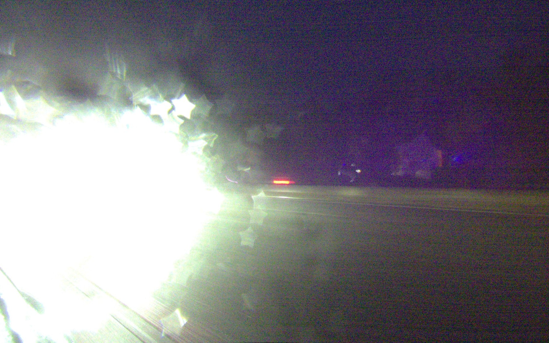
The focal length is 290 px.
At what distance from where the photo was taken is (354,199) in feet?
47.7

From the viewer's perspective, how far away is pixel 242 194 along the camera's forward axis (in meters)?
20.0

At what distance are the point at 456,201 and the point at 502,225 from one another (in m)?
4.24

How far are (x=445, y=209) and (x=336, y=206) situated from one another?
4284 millimetres

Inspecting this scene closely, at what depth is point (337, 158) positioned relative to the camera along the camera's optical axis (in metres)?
74.2

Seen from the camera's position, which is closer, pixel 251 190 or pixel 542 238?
pixel 542 238

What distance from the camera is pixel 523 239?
613cm

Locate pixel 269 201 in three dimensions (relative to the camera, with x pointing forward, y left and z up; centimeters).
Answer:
(1577, 4, -168)

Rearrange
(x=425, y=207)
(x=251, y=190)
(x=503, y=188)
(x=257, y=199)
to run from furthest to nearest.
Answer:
(x=251, y=190) → (x=257, y=199) → (x=503, y=188) → (x=425, y=207)

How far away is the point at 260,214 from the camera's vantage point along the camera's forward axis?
1082 centimetres

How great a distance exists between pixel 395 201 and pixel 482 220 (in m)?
4.73

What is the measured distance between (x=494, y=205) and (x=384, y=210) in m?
4.08

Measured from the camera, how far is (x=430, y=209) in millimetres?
11519

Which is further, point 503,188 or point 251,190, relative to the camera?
point 251,190

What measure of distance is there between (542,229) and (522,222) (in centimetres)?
110

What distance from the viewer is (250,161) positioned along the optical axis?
6729cm

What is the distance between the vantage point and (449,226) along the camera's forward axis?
7733mm

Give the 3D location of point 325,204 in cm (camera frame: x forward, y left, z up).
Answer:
(1403, -271, -162)

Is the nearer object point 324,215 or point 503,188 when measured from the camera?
point 324,215

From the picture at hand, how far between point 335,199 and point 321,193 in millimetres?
1002

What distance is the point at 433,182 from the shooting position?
12.2 meters

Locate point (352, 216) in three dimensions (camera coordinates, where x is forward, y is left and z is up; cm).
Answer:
(975, -282, -151)

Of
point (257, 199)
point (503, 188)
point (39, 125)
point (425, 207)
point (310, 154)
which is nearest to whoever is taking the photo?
point (39, 125)
